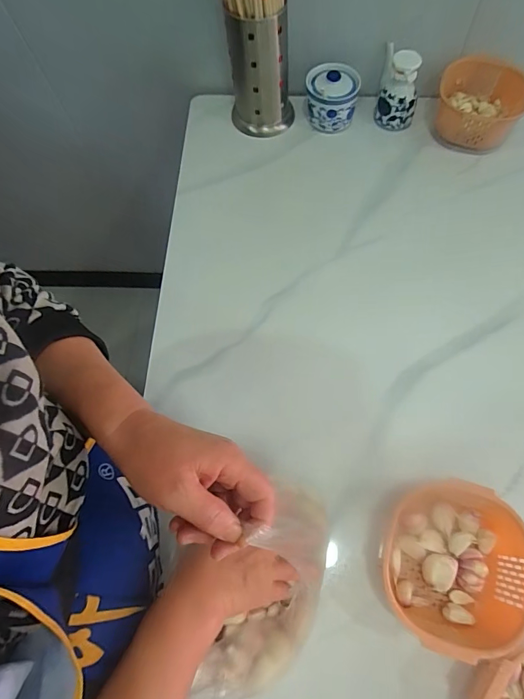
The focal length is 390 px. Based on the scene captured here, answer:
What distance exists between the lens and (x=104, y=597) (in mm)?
311

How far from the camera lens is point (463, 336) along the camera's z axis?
56.5cm

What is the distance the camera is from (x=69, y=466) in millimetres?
285

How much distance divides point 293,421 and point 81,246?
1023 millimetres

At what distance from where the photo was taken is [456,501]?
1.457 feet

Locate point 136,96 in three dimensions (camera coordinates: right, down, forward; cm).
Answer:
(-24.4, -50.3, 82.6)

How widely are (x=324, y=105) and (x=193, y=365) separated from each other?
0.513 metres

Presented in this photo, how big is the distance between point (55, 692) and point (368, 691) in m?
0.333

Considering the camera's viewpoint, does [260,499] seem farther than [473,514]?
No

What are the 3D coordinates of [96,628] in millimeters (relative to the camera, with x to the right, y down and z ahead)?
(-120, 206, 299)

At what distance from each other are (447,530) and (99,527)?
375 mm

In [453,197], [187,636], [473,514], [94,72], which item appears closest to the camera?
[187,636]

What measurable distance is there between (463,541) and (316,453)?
201mm

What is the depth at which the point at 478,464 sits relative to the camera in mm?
486

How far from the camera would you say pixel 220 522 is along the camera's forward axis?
265 millimetres

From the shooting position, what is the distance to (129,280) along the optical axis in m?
1.442

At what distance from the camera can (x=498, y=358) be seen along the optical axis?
551mm

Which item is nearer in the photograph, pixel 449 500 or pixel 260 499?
pixel 260 499

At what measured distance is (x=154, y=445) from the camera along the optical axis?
26.8cm

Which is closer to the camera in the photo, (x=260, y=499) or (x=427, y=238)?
(x=260, y=499)

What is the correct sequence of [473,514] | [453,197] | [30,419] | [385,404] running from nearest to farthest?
1. [30,419]
2. [473,514]
3. [385,404]
4. [453,197]

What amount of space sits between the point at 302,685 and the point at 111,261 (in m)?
1.226

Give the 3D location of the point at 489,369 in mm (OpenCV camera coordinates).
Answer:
(334, 30, 548)
